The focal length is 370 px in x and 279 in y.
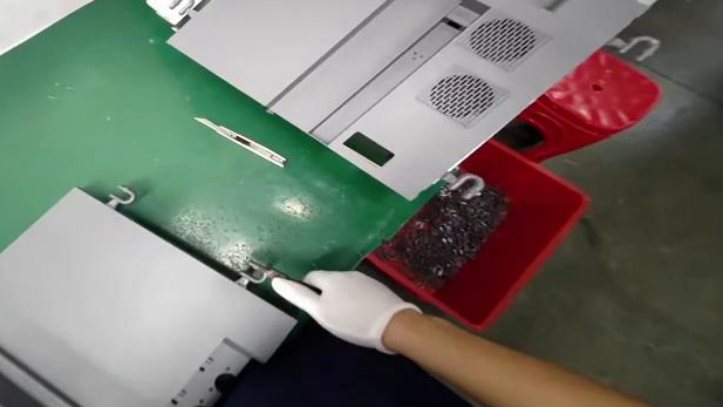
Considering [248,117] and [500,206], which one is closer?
[248,117]

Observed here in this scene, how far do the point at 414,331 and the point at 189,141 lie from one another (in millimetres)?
409

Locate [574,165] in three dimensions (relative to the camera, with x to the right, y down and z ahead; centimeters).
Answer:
(78.7, -22.2, 168.9)

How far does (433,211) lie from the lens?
148.4 centimetres

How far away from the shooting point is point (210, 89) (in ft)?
1.749

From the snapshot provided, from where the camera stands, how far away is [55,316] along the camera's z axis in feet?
1.426

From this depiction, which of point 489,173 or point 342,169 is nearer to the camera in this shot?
point 342,169

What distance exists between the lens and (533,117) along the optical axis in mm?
1137

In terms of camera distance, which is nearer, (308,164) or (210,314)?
(210,314)

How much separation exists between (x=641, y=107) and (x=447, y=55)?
0.957 metres

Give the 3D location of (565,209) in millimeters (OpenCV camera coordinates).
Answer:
(596, -5, 1388)

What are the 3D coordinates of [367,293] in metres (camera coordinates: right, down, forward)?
(0.000, 0.118, 0.453)

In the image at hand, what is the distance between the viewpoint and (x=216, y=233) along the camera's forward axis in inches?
20.94

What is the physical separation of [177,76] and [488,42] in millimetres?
448

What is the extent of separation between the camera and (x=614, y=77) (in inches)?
43.72

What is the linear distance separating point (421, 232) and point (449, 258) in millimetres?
132

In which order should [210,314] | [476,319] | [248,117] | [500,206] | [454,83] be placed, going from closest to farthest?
1. [454,83]
2. [210,314]
3. [248,117]
4. [476,319]
5. [500,206]

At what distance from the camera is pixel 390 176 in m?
0.441

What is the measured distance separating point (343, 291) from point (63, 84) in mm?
573

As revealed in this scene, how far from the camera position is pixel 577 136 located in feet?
3.760

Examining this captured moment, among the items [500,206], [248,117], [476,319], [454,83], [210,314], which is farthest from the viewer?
[500,206]

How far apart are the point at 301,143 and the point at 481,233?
1.069 meters

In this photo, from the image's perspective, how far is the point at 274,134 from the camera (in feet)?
1.836
